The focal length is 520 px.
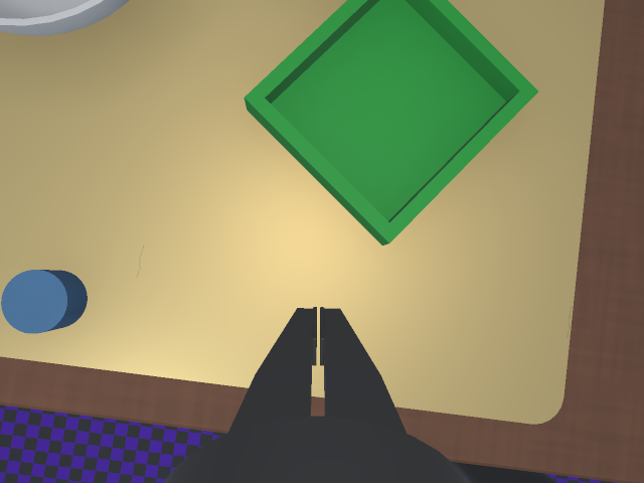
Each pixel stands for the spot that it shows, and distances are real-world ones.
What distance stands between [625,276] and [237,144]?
22.3cm

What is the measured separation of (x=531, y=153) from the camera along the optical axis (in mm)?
285

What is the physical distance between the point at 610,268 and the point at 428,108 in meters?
0.13

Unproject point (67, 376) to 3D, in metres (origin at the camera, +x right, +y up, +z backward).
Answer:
(-0.128, -0.068, -0.261)

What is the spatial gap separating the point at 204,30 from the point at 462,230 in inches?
6.90

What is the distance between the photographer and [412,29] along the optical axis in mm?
282

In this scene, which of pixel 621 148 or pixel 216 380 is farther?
pixel 621 148

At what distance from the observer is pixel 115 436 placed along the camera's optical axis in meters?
0.97

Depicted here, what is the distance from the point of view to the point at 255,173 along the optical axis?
0.898 feet

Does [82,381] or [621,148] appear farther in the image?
[621,148]

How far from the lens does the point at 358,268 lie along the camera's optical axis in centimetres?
27.4

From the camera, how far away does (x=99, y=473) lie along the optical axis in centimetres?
96.8

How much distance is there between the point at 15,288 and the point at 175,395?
0.300ft

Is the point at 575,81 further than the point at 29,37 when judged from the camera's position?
Yes

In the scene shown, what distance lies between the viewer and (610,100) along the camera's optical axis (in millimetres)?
291

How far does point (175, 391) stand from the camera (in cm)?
26.4

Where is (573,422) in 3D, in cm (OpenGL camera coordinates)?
(13.5, -9.7, -27.8)
